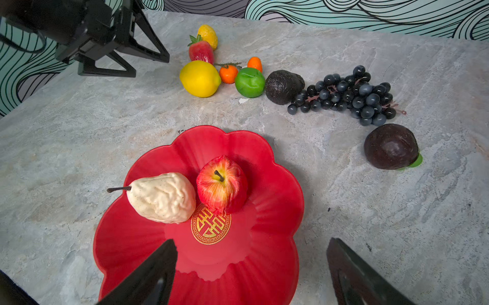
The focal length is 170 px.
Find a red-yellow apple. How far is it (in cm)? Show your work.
Location: (221, 178)
Edge pixels: (204, 204), (241, 168)
Size in the image = √((241 − 204)² + (204 − 168)²) = 52 px
True size ≈ 6.1 cm
Distance = focal length × true size / size in the image = 170 × 6.1 / 52 = 19.9 cm
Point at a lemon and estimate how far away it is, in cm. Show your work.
Location: (199, 74)
Edge pixels: (186, 90), (214, 66)
Size in the image = √((214 − 186)² + (90 − 66)²) = 37 px
True size ≈ 7.3 cm
Distance = focal length × true size / size in the image = 170 × 7.3 / 37 = 33.5 cm
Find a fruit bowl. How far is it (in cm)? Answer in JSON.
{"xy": [238, 261], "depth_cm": 22.2}
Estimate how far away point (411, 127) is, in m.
0.295
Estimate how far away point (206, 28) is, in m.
0.424
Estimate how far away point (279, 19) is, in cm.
52.5
